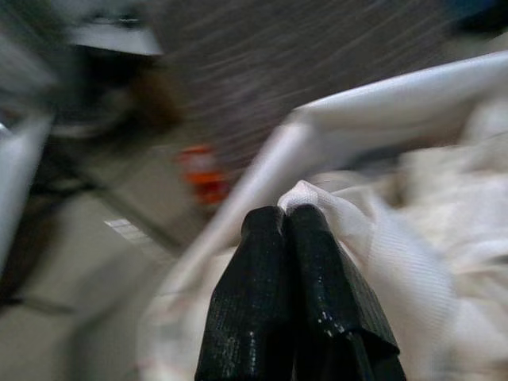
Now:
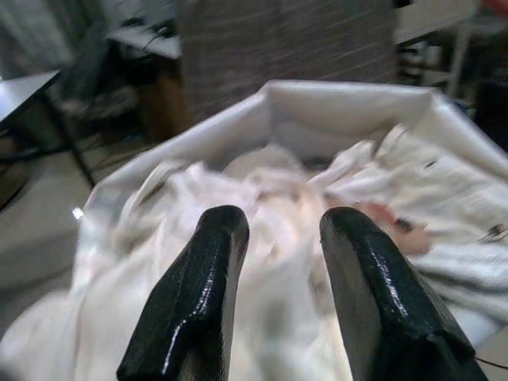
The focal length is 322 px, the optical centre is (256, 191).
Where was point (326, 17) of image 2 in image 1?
out of view
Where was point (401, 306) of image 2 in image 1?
on the gripper
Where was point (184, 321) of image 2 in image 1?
on the gripper
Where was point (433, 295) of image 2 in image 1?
on the gripper
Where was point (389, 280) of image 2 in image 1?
on the gripper
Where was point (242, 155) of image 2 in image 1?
hidden
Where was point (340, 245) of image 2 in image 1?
on the gripper
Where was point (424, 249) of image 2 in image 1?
out of view
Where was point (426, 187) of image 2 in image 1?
out of view
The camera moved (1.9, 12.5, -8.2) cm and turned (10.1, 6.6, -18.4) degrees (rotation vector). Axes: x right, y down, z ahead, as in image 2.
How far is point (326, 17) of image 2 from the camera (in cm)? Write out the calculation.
In image 1: out of view, so can't triangulate
Depth ≈ 51.1 cm
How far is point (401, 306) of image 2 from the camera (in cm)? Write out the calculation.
In image 1: it moves with the camera, so can't triangulate
Depth ≈ 5.9 cm
